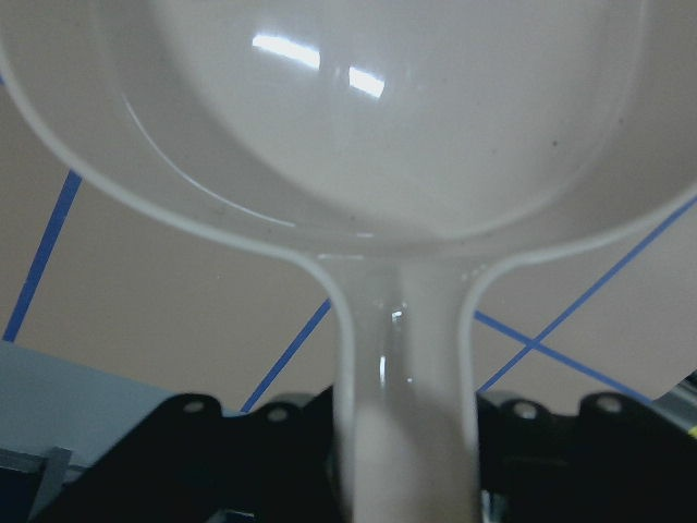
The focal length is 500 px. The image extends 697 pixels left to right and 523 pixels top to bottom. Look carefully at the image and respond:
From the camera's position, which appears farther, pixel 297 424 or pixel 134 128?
pixel 134 128

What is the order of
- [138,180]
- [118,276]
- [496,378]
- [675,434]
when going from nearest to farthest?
[675,434]
[138,180]
[118,276]
[496,378]

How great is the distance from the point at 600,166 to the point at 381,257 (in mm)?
94

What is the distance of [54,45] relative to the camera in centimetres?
15.4

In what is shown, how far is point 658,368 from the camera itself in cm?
57.0

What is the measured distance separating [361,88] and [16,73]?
4.20 inches

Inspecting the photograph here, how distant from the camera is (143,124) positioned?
0.568 ft

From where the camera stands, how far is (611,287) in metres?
0.500

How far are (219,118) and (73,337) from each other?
1.136 ft

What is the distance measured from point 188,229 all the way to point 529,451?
0.099 m

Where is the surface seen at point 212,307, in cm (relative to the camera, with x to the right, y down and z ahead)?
(-12.4, 4.2, 44.5)

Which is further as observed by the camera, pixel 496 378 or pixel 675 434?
pixel 496 378

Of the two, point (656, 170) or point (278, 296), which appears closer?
point (656, 170)

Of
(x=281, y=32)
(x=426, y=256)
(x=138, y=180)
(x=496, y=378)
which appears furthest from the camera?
(x=496, y=378)

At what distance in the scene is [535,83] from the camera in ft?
0.595

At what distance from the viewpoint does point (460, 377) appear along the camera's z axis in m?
0.111

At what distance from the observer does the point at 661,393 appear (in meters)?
0.593

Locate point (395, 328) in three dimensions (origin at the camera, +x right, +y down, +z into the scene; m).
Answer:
(0.010, 0.016, 0.117)

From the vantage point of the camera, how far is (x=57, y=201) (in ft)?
1.235

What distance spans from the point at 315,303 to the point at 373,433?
0.355 metres

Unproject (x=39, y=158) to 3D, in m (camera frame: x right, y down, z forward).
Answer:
(-0.224, -0.073, 0.359)

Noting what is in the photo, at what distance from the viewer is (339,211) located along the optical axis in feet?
0.599

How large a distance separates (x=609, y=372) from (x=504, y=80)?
484 mm
